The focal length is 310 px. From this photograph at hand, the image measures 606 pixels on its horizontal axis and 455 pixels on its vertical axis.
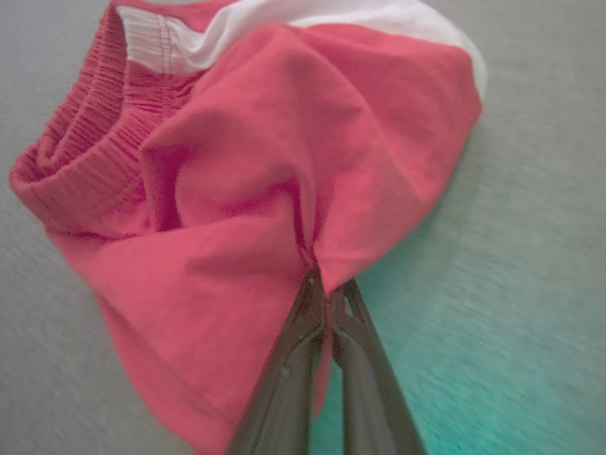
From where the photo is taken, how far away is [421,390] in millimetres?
100

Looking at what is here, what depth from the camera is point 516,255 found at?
112 mm

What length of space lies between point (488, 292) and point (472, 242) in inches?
0.80

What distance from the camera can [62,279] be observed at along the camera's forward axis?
0.158 m

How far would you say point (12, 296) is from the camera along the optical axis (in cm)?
16.3

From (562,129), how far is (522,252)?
0.221ft

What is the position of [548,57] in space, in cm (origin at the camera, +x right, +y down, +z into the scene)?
(12.9, -9.0, 15.8)

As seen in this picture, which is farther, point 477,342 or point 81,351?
point 81,351

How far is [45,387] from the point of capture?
13.9 cm

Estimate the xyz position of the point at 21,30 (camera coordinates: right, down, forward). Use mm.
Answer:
(-266, -186, 309)

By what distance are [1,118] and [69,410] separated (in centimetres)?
22.3

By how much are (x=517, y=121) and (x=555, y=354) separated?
104mm

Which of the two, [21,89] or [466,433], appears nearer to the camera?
[466,433]

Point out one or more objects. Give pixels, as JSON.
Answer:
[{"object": "red cloth", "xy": [273, 177]}]

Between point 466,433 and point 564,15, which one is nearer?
point 466,433

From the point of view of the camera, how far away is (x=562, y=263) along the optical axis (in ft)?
0.352

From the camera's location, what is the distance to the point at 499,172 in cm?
12.9

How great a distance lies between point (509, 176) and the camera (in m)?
0.127
